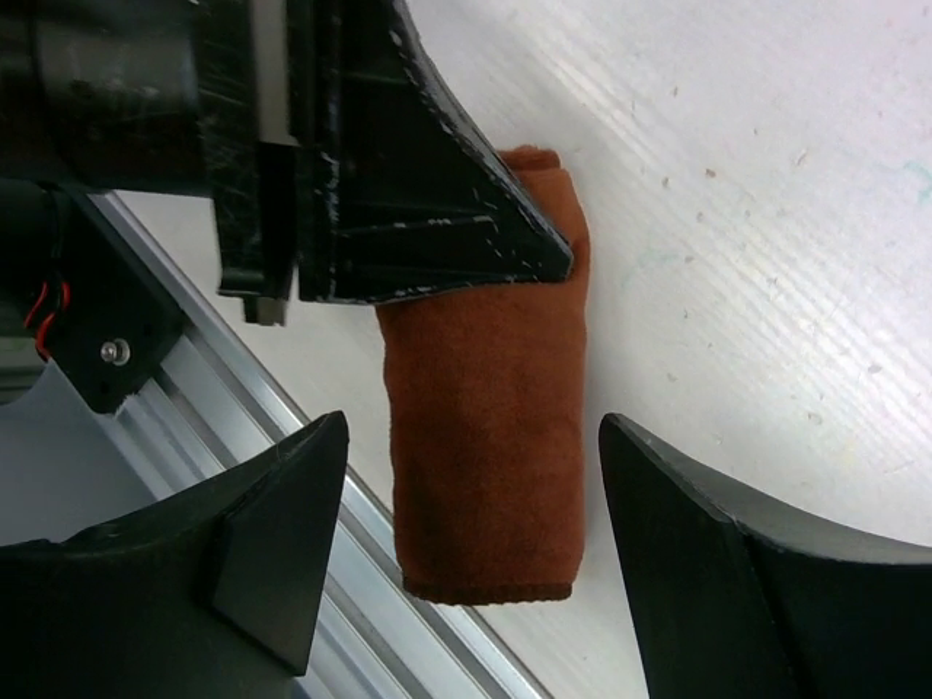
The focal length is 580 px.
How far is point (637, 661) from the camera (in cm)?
22.0
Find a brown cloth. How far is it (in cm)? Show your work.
Pixel: (484, 363)
Edges: (385, 373), (583, 378)
Size in pixels = √((583 - 385)² + (378 - 373)²) = 198 px
Physical size ≈ 6.6 cm
Distance from the camera = focal length · physical size / size in pixels = 580 · 6.6 / 198 = 19.3 cm
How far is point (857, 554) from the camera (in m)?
0.068
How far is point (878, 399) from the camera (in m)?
0.193
